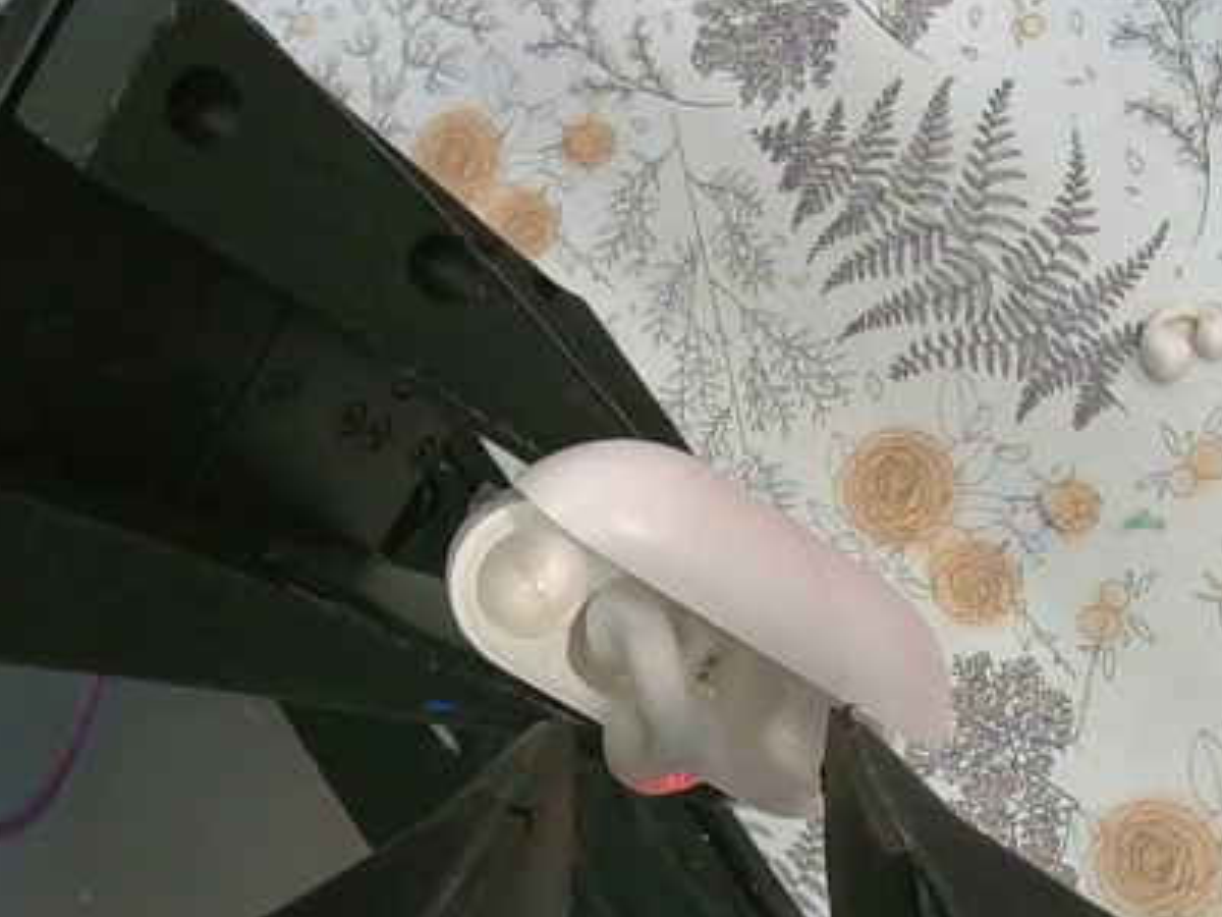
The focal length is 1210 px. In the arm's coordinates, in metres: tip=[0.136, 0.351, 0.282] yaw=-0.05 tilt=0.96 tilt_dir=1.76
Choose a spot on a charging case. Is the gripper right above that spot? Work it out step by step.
Charging case: pixel (792, 631)
Going straight down, the gripper lands at: (730, 739)
Offset right in the picture ~ 0.012 m
Offset up in the picture ~ 0.015 m
Picture right, in the arm's axes = (cos(yaw), sin(yaw)) = (cos(-0.05), sin(-0.05)) = (0.999, -0.050)
Picture up, in the arm's axes = (-sin(yaw), cos(yaw)) = (0.050, 0.999)
Move = offset right * picture right + offset up * picture up = 0.012 * (0.999, -0.050) + 0.015 * (0.050, 0.999) = (0.013, 0.014) m
New position = tip + move = (0.136, 0.351) + (0.013, 0.014) = (0.149, 0.365) m
Length of the move = sqrt(0.013**2 + 0.014**2) = 0.019 m
Lined up (within 0.02 m)? 0.019 < 0.02, so yes
